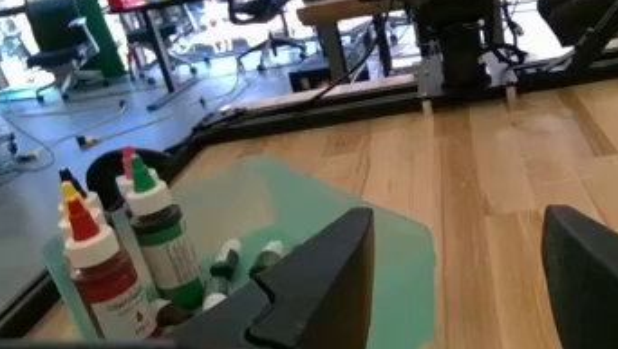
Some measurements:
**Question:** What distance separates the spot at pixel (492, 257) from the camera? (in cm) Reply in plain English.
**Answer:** From the look of it, the spot at pixel (492, 257) is 41 centimetres from the camera.

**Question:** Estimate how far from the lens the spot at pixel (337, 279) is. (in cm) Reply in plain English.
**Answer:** The depth at the spot at pixel (337, 279) is 8 centimetres.

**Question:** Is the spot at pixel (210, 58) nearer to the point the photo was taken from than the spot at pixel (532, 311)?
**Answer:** No.

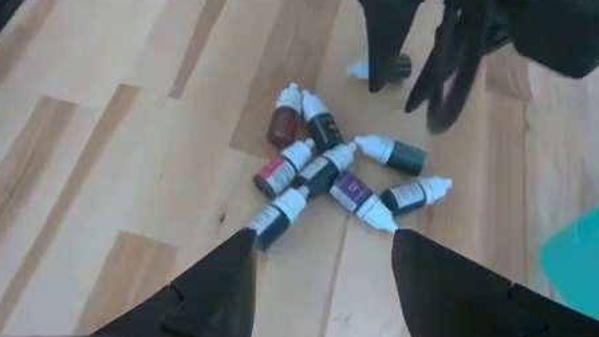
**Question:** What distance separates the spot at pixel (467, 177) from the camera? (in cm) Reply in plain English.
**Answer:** From the look of it, the spot at pixel (467, 177) is 31 centimetres from the camera.

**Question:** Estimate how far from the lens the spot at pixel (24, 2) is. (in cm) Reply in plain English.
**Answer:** The depth at the spot at pixel (24, 2) is 32 centimetres.

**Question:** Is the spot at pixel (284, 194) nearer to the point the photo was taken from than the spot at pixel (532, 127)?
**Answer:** Yes.

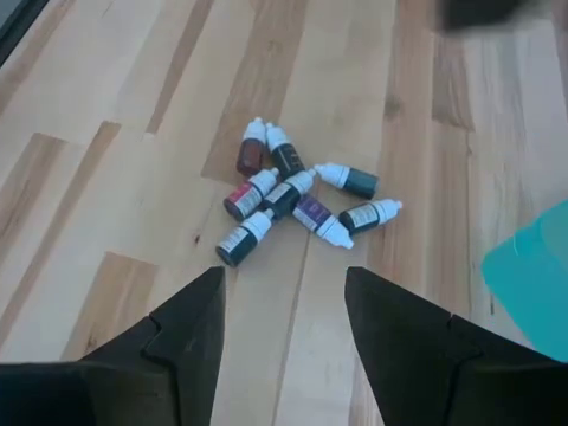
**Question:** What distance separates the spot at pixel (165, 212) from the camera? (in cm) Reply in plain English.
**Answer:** From the look of it, the spot at pixel (165, 212) is 27 centimetres from the camera.

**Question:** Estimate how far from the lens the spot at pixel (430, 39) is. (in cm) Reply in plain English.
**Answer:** The depth at the spot at pixel (430, 39) is 40 centimetres.

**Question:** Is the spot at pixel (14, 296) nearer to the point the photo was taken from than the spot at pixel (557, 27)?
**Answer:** Yes.

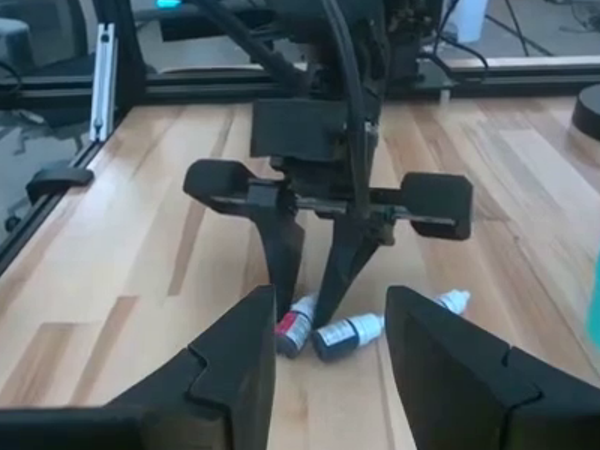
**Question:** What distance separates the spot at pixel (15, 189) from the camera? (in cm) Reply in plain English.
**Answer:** From the look of it, the spot at pixel (15, 189) is 211 centimetres from the camera.

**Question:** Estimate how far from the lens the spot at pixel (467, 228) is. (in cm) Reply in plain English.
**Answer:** The depth at the spot at pixel (467, 228) is 29 centimetres.

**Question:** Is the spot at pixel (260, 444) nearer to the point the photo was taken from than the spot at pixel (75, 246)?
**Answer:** Yes.

